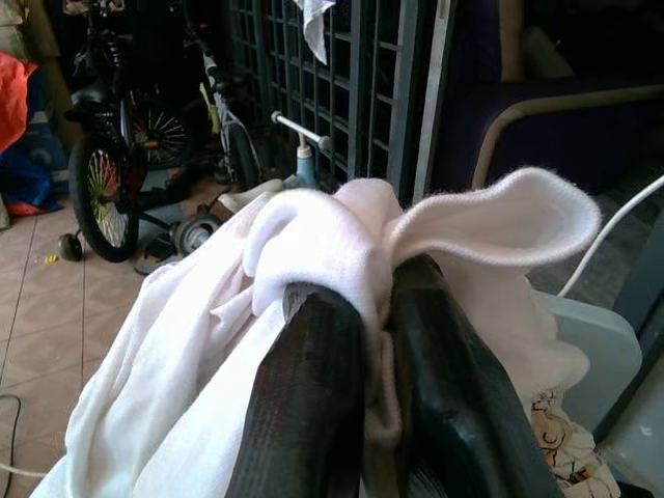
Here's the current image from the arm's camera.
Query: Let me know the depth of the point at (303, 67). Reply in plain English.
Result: Judging by eye, the point at (303, 67) is 147.9 cm from the camera.
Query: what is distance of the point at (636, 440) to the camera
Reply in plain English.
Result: In this image, the depth of the point at (636, 440) is roughly 77.4 cm.
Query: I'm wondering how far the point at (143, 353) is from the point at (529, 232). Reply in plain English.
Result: A straight line from the point at (529, 232) to the point at (143, 353) would be 12.6 cm long.
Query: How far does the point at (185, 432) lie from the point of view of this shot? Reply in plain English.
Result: The point at (185, 432) sits 10.1 cm from the camera.
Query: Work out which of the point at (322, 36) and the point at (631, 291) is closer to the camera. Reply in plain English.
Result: Weighing the point at (322, 36) against the point at (631, 291) for camera distance, the nearer is the point at (631, 291).
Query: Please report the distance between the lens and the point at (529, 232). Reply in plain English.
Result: Seen from the camera, the point at (529, 232) lies at a depth of 8.0 cm.
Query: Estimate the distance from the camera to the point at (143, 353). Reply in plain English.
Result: The point at (143, 353) appears at a camera distance of 14.2 cm.
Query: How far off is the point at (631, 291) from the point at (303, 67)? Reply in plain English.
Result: The point at (631, 291) lies at a distance from the point at (303, 67) of about 122.2 cm.
